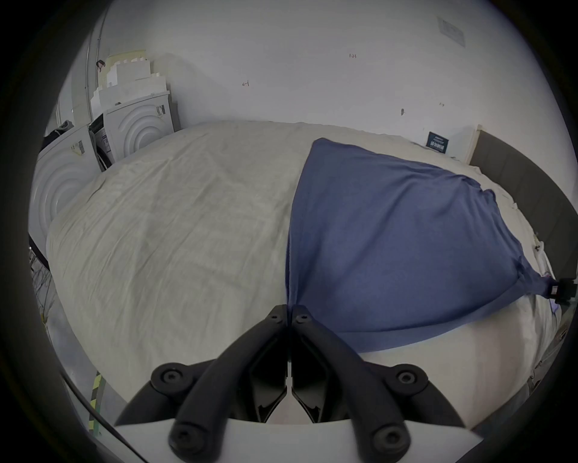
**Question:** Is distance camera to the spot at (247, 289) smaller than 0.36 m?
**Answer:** Yes

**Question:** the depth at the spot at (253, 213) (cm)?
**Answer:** 22.9 cm

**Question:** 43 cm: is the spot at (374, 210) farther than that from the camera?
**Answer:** No

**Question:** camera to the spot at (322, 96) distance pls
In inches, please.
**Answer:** 30.9 in

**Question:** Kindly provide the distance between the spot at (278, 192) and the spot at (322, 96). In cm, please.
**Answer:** 92.1 cm

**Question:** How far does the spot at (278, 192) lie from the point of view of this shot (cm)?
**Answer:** 26.6 cm

